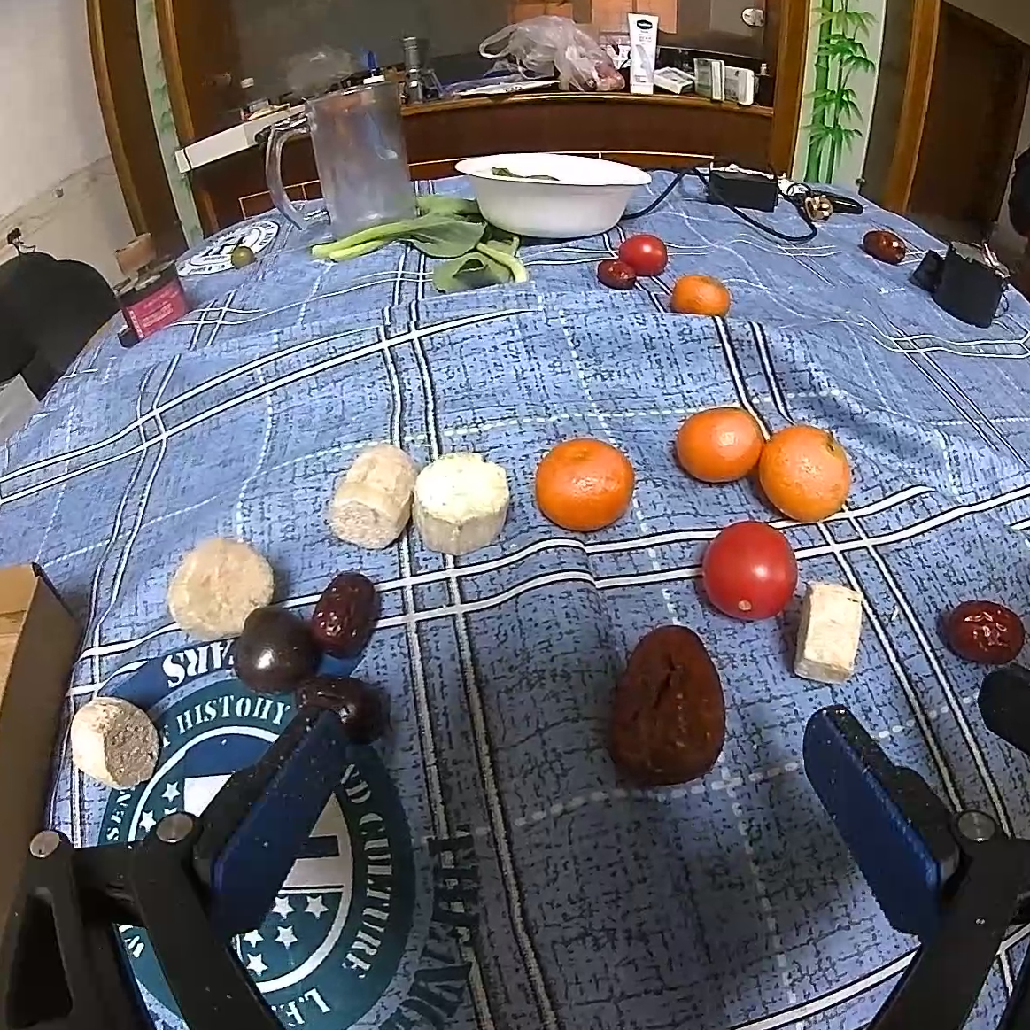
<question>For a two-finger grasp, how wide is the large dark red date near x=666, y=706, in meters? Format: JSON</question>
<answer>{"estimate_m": 0.029}</answer>
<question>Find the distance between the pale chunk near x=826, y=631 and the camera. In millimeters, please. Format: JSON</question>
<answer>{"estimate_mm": 139}</answer>
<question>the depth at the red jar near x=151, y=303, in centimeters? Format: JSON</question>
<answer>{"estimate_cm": 29.8}</answer>
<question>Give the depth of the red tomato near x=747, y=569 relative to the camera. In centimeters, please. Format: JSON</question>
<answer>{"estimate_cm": 15.4}</answer>
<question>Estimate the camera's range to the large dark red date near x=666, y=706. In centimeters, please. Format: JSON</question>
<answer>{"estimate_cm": 12.8}</answer>
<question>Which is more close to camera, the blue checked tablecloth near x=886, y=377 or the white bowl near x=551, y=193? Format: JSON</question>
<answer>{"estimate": "blue checked tablecloth"}</answer>
